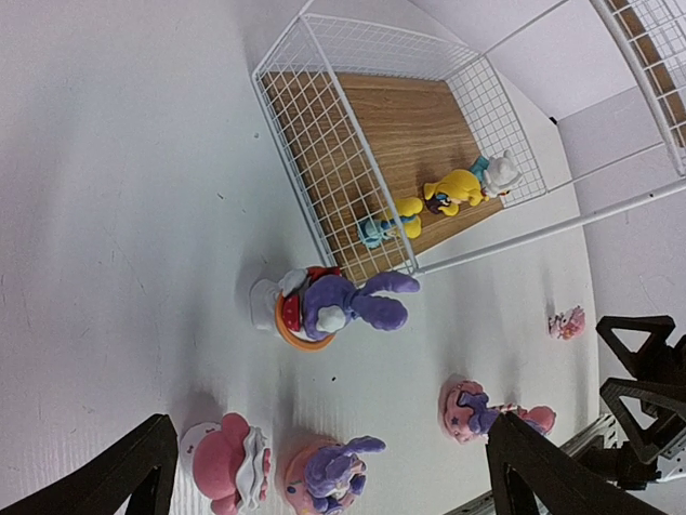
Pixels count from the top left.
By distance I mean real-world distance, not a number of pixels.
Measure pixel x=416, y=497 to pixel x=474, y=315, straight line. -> Approx. 20.0 cm.
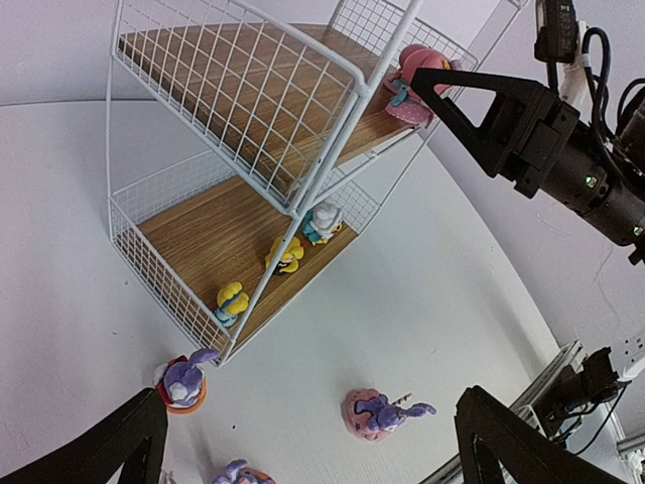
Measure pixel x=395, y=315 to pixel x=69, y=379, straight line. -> Approx. 42.0 cm.
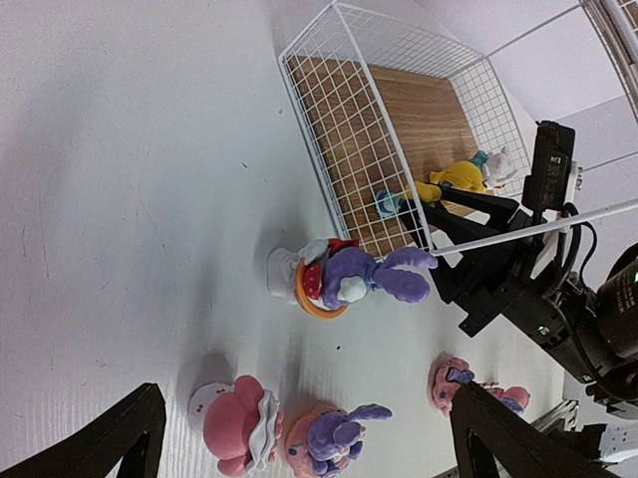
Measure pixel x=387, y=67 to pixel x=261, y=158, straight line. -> Approx. 21.0 cm.
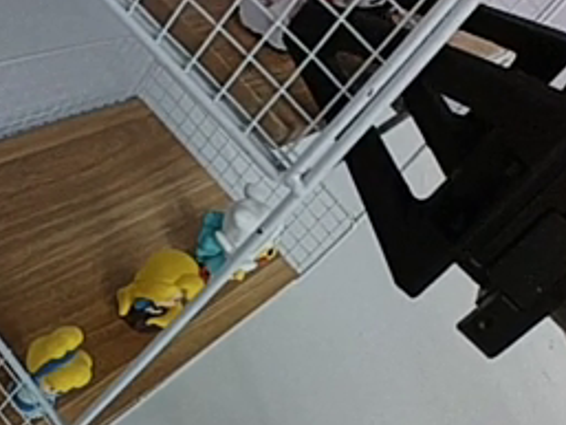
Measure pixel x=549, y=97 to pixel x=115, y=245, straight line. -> Approx. 34.4 cm.
